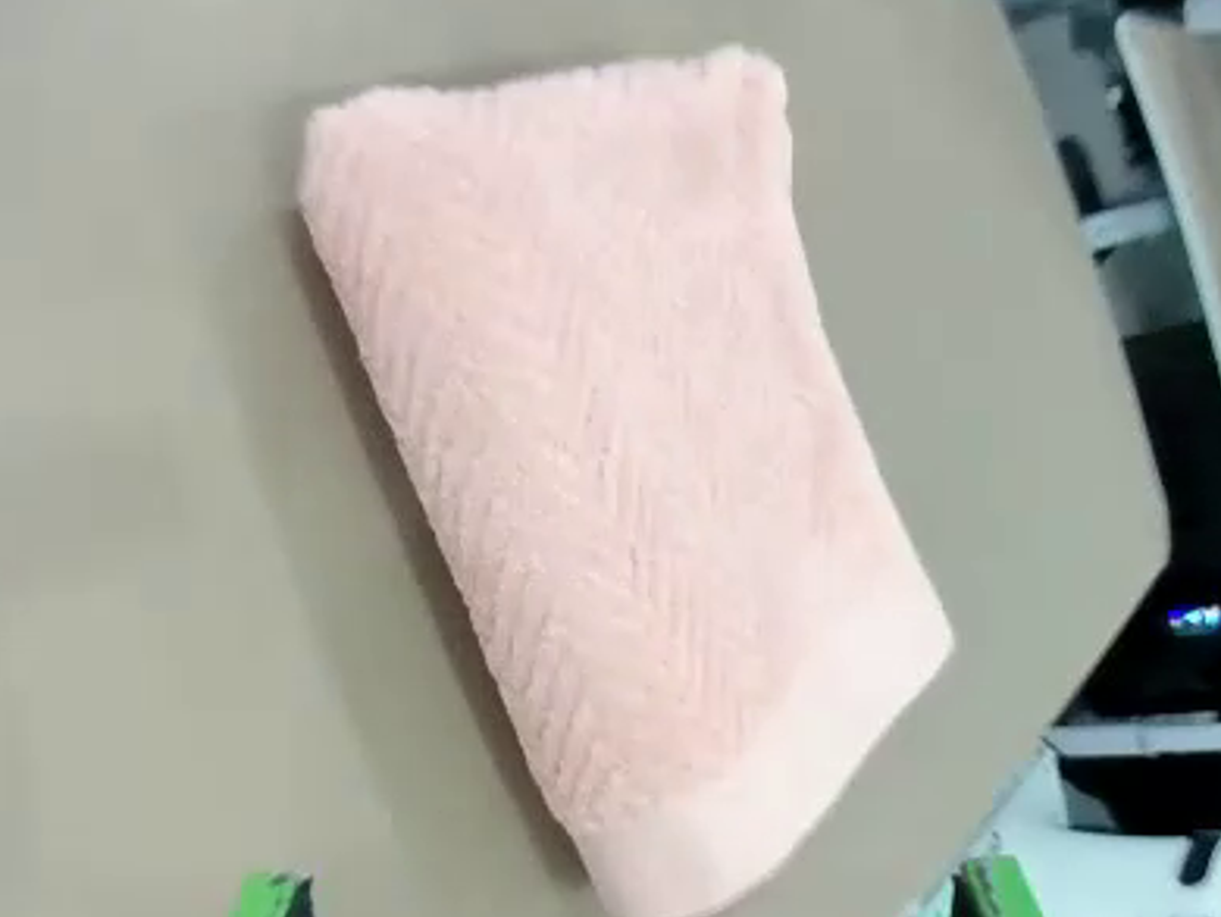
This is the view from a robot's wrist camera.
<question>The towel at (624, 455) — how long is it?
(1) 15 inches (2) 7 inches (3) 10 inches</question>
<answer>3</answer>
